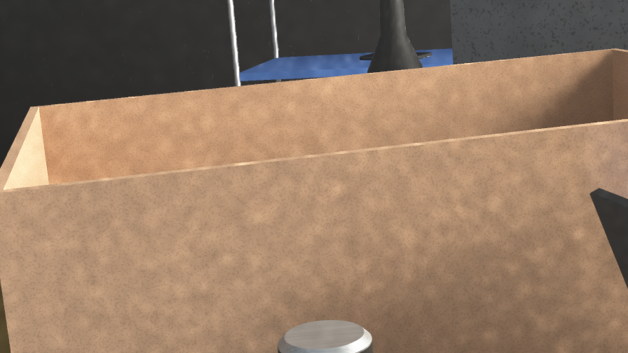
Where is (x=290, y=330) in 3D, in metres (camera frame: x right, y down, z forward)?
(-0.013, 0.088, 0.594)

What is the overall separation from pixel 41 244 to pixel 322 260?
17.2cm

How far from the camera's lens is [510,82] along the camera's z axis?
3.528 ft

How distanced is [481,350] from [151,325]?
218 mm

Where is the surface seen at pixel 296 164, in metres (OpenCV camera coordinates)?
(-0.011, -0.008, 0.641)

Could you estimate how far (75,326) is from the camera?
63.3 centimetres

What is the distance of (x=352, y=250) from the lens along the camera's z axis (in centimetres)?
65.9

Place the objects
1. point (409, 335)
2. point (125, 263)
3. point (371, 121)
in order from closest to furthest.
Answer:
point (125, 263) → point (409, 335) → point (371, 121)

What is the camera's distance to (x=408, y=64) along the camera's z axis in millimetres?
1260

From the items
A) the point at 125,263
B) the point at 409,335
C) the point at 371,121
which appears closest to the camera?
the point at 125,263

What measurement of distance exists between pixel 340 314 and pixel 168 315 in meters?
0.109

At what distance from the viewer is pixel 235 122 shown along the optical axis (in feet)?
3.367

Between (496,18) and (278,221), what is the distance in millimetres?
857

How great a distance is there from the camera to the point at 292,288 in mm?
656

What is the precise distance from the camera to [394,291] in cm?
67.0

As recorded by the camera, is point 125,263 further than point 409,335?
No

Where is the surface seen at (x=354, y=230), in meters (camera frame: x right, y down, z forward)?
(0.025, 0.034, 0.657)

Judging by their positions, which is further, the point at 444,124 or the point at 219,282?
the point at 444,124

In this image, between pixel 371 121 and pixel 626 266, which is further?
pixel 371 121

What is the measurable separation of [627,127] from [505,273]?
0.124 meters

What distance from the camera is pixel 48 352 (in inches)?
24.92

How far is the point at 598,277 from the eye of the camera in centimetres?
69.8

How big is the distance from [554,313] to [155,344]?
0.263 meters
